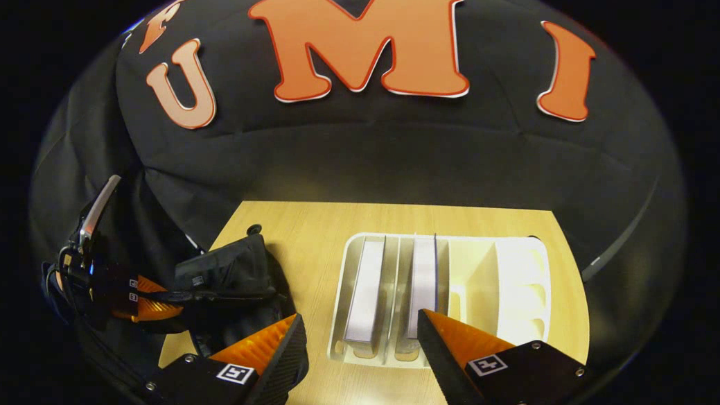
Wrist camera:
Query: Figure out whether the bookshelf at (517, 276) or the spot at (317, 363) is nearer the camera. Use a full sentence.
Result: Of the spot at (317, 363) and the bookshelf at (517, 276), nearest the camera position is the bookshelf at (517, 276).
Query: How far away from the viewer does the spot at (193, 97) sit? (in centimeters) Use a full sentence.
Result: The spot at (193, 97) lies at roughly 37.2 cm from the camera.
Query: Checking: how far is the spot at (306, 106) from my camera right now? (in centimeters) Use a full sentence.
Result: The spot at (306, 106) appears at a camera distance of 40.7 cm.
Query: I'm trying to figure out if the spot at (428, 227) or the spot at (371, 297) is closer to the camera. Which? Use a full sentence.
Result: In the comparison between the spot at (428, 227) and the spot at (371, 297), the closer to the camera is the spot at (371, 297).
Query: Tell me the distance between the spot at (428, 227) and the bookshelf at (517, 276). (in centimeters) Use a full sentence.
Result: distance from the spot at (428, 227) to the bookshelf at (517, 276) is roughly 31.3 cm
Query: Seen from the camera, which is farther off, the spot at (337, 93) or the spot at (327, 66)? Use a full sentence.
Result: Between the spot at (337, 93) and the spot at (327, 66), the one lying at greater depth is the spot at (337, 93).
